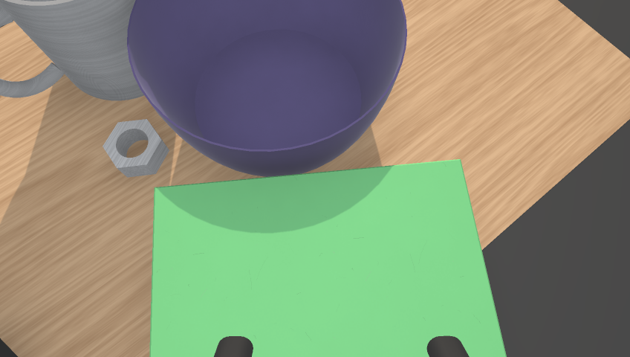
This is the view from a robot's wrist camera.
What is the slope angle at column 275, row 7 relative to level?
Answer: 72 deg
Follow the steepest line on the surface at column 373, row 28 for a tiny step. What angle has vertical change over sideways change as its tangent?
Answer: 79 deg
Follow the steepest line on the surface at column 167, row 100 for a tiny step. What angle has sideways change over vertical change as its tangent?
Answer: 13 deg
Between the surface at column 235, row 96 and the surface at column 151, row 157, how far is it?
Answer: 0.072 meters
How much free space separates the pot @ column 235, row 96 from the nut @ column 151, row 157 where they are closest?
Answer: 0.017 meters
